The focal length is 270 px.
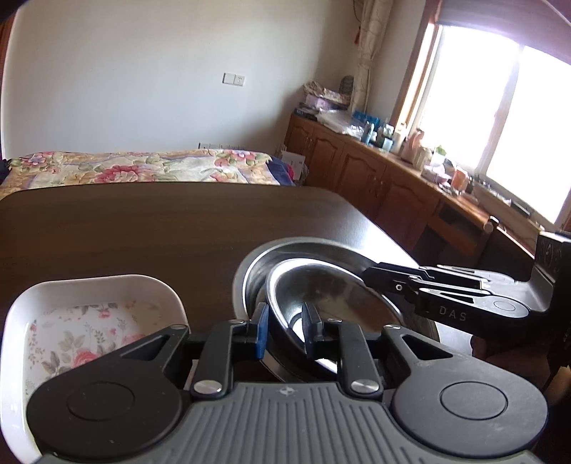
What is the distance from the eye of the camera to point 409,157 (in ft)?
4.975

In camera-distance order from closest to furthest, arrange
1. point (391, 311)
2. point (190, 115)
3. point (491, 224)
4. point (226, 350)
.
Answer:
point (226, 350), point (391, 311), point (491, 224), point (190, 115)

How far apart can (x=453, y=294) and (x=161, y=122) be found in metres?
2.131

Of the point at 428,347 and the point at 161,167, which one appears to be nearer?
the point at 428,347

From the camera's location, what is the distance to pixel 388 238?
0.475 meters

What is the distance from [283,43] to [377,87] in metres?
0.852

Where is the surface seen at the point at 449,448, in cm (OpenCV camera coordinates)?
(3.3, 4.0, 3.5)

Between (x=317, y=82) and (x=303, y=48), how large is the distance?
14.55 inches

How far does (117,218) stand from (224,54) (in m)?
1.947

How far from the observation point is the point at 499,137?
1.166 m

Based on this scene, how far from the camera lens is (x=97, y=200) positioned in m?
0.318

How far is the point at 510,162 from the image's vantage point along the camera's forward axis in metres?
1.160

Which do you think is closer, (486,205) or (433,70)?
(486,205)

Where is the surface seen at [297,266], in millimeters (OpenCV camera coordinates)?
(6, 13, 206)

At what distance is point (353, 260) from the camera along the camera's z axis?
24.3 cm

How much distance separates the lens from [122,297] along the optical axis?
0.191 meters

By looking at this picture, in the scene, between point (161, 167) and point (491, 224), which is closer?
point (491, 224)

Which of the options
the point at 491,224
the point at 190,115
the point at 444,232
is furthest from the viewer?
the point at 190,115

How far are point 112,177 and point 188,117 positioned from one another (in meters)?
1.143

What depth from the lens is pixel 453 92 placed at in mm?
1389

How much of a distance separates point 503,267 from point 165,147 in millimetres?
2200

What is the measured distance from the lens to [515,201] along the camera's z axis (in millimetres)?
1159

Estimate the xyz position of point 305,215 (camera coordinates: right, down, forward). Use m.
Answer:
(0.028, -0.059, 0.453)
